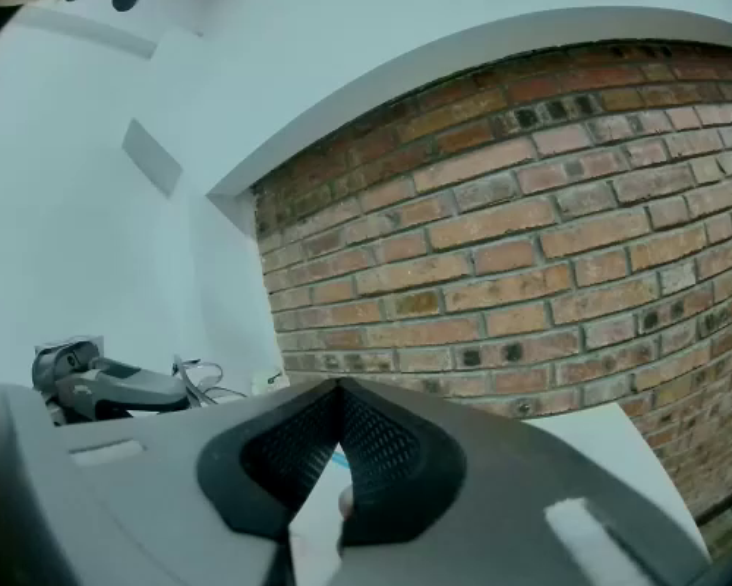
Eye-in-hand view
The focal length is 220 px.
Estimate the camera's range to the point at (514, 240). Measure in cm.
About 35.6 cm.

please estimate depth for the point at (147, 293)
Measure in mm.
389 mm or so.

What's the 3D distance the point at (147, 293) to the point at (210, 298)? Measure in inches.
Around 6.3 in.

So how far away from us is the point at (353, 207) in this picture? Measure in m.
Approximately 0.477 m.

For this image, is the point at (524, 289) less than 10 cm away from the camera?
no

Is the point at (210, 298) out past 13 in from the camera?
yes

